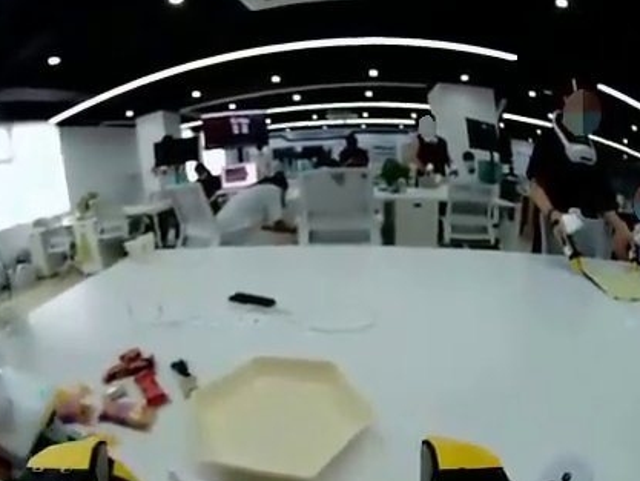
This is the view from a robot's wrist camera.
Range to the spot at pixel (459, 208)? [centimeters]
276.5
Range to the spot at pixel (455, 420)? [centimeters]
33.6
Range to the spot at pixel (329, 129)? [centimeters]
540.2
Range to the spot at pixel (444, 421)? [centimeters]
33.6
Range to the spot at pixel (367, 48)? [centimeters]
435.9
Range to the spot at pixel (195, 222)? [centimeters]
205.9
